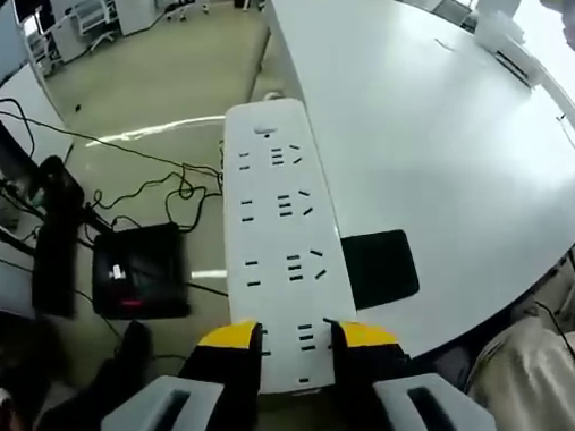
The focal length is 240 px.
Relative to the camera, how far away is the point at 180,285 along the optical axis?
828 millimetres

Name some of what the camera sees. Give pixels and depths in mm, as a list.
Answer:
- white table (447, 135): 228 mm
- black box (140, 271): 788 mm
- white power strip (282, 239): 145 mm

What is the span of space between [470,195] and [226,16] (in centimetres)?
326.1

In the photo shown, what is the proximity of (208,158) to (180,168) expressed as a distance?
0.146m

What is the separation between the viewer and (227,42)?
5.651ft

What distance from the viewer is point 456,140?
0.746ft

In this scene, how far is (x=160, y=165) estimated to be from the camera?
107.8cm

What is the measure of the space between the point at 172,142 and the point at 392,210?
126.2 cm

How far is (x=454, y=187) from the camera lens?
19.3 cm

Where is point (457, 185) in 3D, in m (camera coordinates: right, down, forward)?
(0.171, -0.030, 0.195)

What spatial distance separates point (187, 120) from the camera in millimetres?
1221

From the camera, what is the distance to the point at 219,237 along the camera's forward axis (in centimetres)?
95.1

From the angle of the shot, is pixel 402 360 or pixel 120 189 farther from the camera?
pixel 120 189

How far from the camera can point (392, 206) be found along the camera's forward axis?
0.175m

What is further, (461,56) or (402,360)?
(461,56)

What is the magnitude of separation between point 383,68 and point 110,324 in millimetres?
1229

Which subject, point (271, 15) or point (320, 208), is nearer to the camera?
point (320, 208)

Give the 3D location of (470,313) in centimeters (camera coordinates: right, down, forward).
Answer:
(14.9, 8.1, 14.0)
